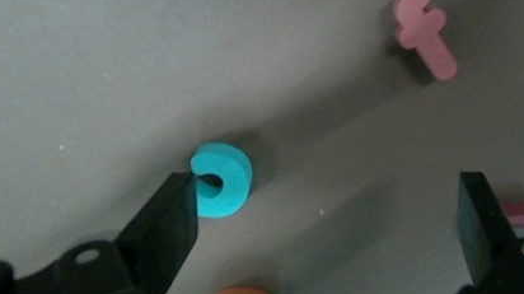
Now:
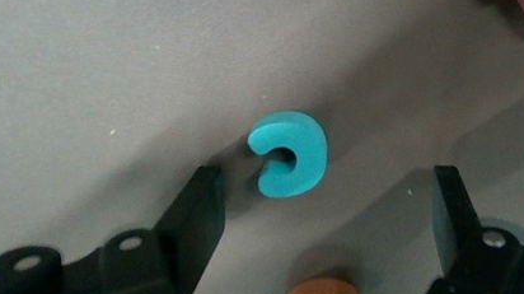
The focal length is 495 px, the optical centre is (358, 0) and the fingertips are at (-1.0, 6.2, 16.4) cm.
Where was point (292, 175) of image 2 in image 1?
[218, 199]
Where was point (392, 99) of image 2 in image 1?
[311, 133]
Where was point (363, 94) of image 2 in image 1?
[285, 129]
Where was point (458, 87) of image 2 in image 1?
[367, 124]
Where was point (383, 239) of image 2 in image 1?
[297, 254]
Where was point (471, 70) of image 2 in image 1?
[378, 111]
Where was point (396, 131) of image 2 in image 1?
[313, 161]
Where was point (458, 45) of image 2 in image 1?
[367, 89]
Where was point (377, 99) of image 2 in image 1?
[297, 133]
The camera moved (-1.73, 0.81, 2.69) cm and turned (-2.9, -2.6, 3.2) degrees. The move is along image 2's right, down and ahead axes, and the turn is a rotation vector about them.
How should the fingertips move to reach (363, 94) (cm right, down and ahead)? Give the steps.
In image 1: (285, 129)
Lens distortion: small
Corrected for the turn = (285, 129) rotated by (2.9, 2.6, -3.2) degrees = (315, 105)
Shift in x = 315 - 363 = -48 px
Pixels from centre = 315 - 358 = -43 px
Depth = (focal length * move right - pixels from centre * move ahead) / shift = (495 * (-1.73) - (-43) * 2.69) / (-48) = (-856.35 - (-115.67)) / (-48) = -740.68 / (-48) = 15.4 cm
Right of the camera = (x - centre x) * depth / focal length = (363 - 358) * 15.4 / 495 = 0.2 cm
Down from the camera = (y - centre y) * depth / focal length = (94 - 0) * 15.4 / 495 = 2.9 cm
Offset = (right, down, depth) - fingertips = (0.2, 2.9, 15.4) - (-1.0, 6.2, 16.4) = (1.2, -3.3, -1.0) cm
Would the fingertips close on that exact spot? no
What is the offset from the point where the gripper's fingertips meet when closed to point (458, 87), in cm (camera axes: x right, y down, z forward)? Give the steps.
In image 1: (367, 124)
Lens distortion: small
Corrected for the turn = (367, 124) rotated by (2.9, 2.6, -3.2) degrees = (395, 97)
Shift in x = 395 - 458 = -63 px
Pixels from centre = 395 - 358 = 37 px
Depth = (focal length * move right - pixels from centre * move ahead) / shift = (495 * (-1.73) - 37 * 2.69) / (-63) = (-856.35 - 99.53) / (-63) = -955.88 / (-63) = 15.2 cm
Right of the camera = (x - centre x) * depth / focal length = (458 - 358) * 15.2 / 495 = 3.1 cm
Down from the camera = (y - centre y) * depth / focal length = (87 - 0) * 15.2 / 495 = 2.7 cm
Offset = (right, down, depth) - fingertips = (3.1, 2.7, 15.2) - (-1.0, 6.2, 16.4) = (4.1, -3.5, -1.2) cm
Would the fingertips close on that exact spot? no
